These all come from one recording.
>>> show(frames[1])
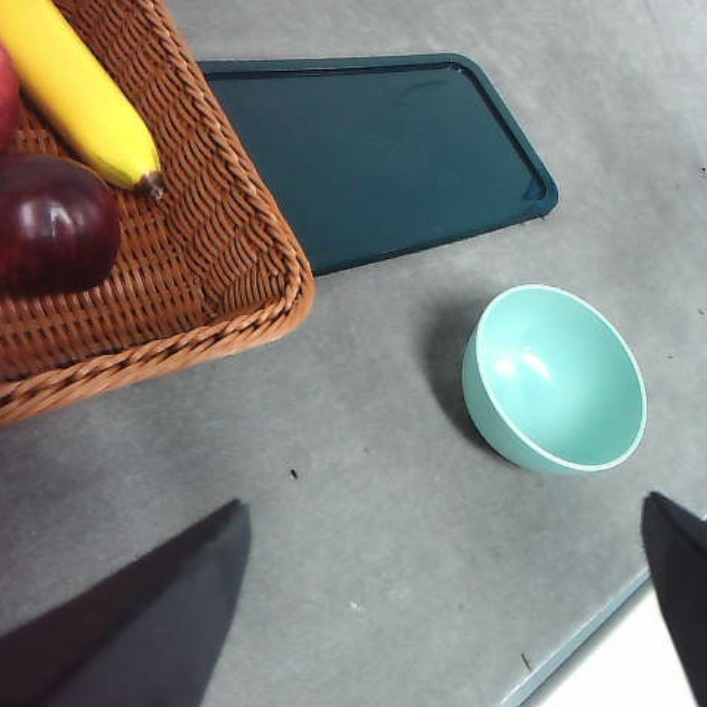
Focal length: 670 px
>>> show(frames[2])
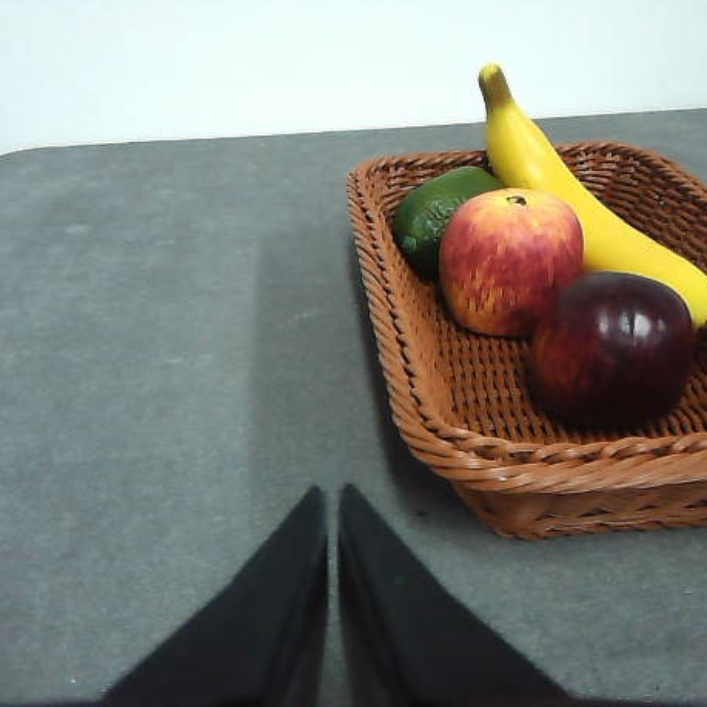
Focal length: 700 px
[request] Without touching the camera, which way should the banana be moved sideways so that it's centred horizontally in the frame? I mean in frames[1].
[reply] right
